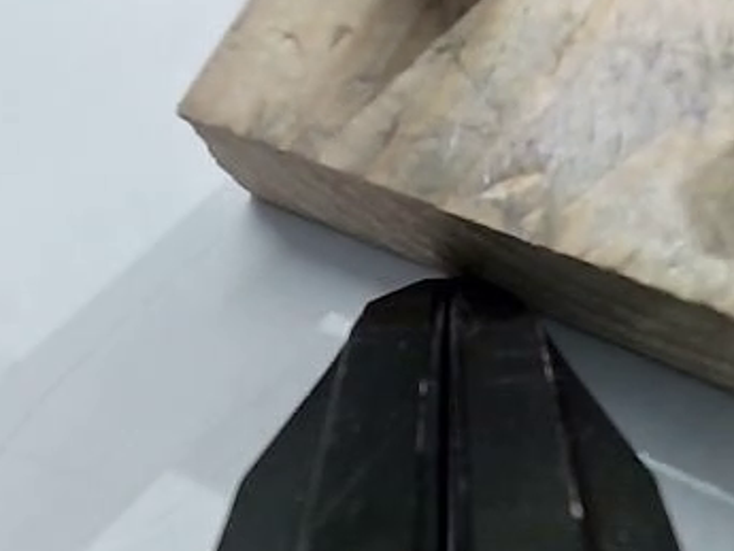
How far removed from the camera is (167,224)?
4.58 inches

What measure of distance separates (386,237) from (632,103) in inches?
1.65

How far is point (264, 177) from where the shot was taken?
0.104 meters

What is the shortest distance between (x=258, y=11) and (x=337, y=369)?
5.6cm

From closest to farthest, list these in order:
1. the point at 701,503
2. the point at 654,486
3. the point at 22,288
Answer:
the point at 654,486 < the point at 701,503 < the point at 22,288

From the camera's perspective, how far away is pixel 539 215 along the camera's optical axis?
6.7 cm

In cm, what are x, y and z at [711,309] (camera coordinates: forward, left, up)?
(6.5, -3.6, -0.4)

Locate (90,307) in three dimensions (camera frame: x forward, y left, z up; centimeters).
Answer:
(11.4, 4.6, -0.5)

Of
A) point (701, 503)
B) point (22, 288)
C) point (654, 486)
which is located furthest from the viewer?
point (22, 288)

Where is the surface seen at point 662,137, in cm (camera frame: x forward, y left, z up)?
(7.0, -3.4, 1.6)

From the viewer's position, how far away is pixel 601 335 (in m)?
0.083

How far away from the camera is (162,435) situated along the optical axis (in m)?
0.101

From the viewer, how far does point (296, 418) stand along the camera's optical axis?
0.229 feet

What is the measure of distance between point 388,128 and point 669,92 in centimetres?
3.5

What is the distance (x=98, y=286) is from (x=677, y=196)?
93mm

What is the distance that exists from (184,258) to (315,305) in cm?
2.6

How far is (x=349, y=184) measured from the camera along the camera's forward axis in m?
0.087

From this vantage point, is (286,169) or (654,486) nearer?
(654,486)

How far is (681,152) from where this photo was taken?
0.069 m

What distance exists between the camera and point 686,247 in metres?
0.066

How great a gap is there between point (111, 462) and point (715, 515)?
0.277 feet
